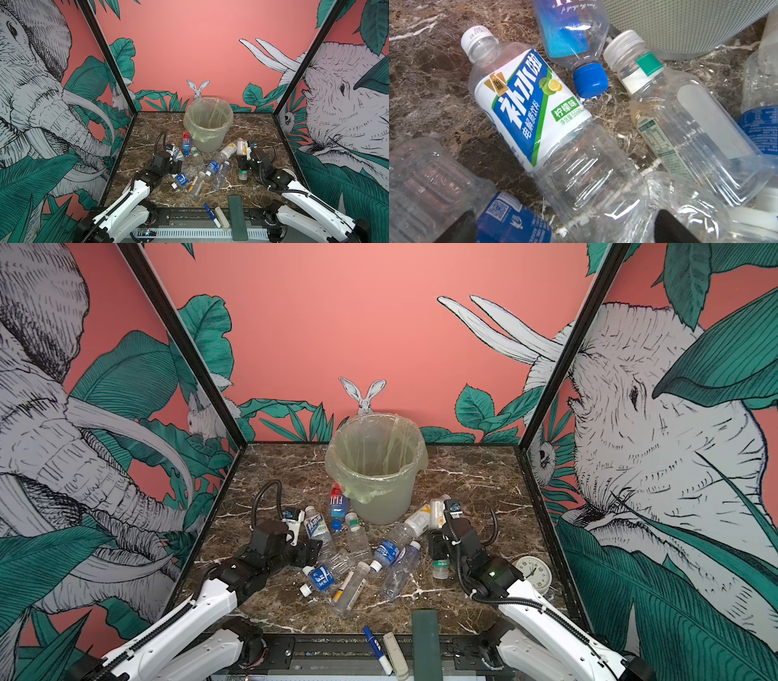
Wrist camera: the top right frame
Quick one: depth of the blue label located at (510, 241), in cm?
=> 12.9 centimeters
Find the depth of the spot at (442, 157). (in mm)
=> 142 millimeters
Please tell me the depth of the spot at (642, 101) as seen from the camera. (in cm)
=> 20.1 centimeters
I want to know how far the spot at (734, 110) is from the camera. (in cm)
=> 26.5 centimeters
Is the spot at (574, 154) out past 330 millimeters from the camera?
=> No
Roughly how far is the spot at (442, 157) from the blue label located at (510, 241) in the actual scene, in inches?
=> 2.8 inches
